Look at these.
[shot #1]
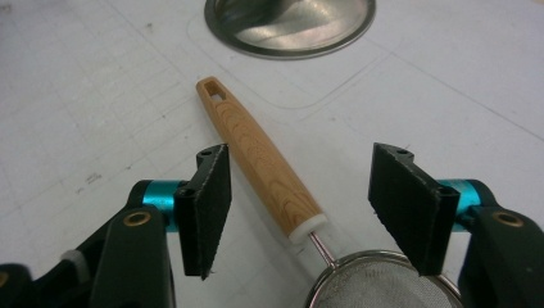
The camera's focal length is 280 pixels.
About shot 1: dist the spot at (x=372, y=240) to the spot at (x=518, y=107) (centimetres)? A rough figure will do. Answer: Somewhere around 13 centimetres.
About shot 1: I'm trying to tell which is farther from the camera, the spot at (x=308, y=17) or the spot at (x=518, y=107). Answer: Probably the spot at (x=308, y=17).
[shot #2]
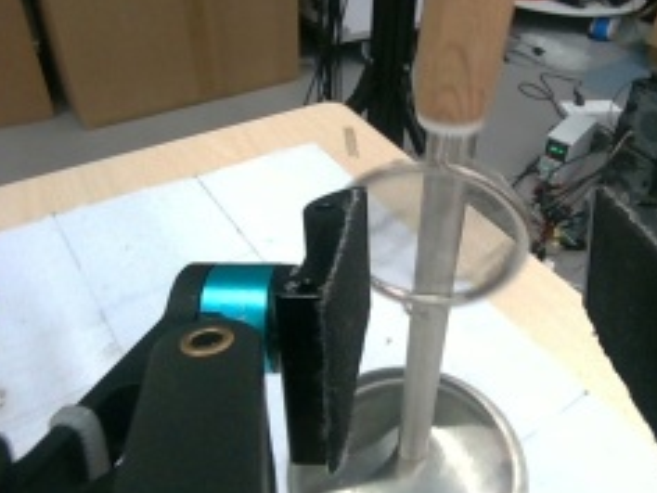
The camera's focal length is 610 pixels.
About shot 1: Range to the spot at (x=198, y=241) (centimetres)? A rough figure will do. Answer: Maybe 7 centimetres.
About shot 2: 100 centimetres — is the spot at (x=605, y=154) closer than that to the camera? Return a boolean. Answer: false
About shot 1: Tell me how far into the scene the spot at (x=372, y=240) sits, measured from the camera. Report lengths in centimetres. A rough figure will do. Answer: About 14 centimetres.
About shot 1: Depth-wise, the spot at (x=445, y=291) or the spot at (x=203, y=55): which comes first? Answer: Should be the spot at (x=445, y=291).
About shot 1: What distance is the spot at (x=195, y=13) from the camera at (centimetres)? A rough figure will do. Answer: About 25 centimetres from the camera.
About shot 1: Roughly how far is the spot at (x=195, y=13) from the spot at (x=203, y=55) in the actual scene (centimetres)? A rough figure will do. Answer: Estimated: 6 centimetres.
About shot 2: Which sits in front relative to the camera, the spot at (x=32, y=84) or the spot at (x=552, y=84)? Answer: It looks like the spot at (x=32, y=84) is nearer.
